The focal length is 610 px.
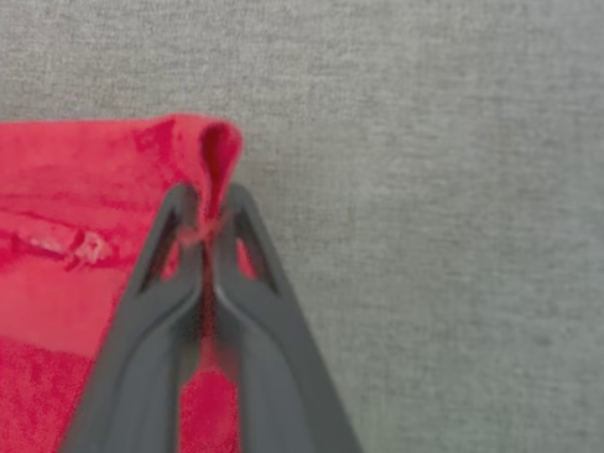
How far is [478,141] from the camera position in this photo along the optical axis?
0.163m

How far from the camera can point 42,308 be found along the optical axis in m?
0.146

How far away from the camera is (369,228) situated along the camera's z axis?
6.28 inches

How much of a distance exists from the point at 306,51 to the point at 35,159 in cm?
7.9

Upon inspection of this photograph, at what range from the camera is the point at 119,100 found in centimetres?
16.6

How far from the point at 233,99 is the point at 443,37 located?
0.059m

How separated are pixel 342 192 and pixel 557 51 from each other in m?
0.068

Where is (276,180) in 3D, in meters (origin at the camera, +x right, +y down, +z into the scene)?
(-0.007, -0.013, 0.162)

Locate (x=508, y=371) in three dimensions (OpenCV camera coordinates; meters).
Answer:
(0.047, 0.034, 0.155)

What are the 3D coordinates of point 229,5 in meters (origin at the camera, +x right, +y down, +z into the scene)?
(-0.021, -0.065, 0.171)

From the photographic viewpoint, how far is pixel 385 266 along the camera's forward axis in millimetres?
158

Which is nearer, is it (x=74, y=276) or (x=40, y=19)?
(x=74, y=276)

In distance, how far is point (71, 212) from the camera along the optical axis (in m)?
0.147

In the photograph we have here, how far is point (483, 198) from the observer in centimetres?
16.1

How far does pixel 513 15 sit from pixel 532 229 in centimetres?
5.8

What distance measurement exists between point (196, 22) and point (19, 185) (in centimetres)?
6.9

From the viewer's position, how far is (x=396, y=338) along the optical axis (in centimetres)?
15.6

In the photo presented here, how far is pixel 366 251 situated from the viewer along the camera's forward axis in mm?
159
